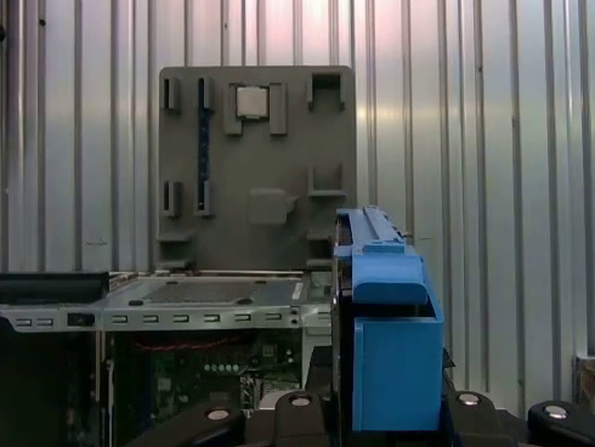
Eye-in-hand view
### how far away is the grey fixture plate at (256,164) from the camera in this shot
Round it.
Around 0.52 m.

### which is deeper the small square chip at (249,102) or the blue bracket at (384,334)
The small square chip is more distant.

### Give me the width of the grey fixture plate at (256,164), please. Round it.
Probably around 0.21 m.

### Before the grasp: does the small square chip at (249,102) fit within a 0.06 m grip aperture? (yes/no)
Yes.

